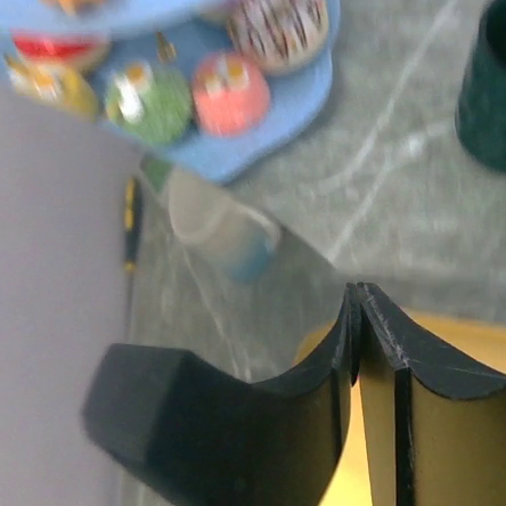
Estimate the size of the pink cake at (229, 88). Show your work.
True size: about 5.2 cm
Endpoints: (223, 54), (239, 133)
Size in pixels = sqrt((239 - 223)^2 + (133 - 54)^2) = 81 px
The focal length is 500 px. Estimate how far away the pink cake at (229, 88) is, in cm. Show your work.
Distance = focal length * true size / size in pixels = 500 * 5.2 / 81 = 32.1 cm
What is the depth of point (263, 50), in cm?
33.0
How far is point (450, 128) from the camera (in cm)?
33.4
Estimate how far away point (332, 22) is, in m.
0.357
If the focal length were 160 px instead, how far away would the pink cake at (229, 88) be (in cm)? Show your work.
Distance = focal length * true size / size in pixels = 160 * 5.2 / 81 = 10.3 cm
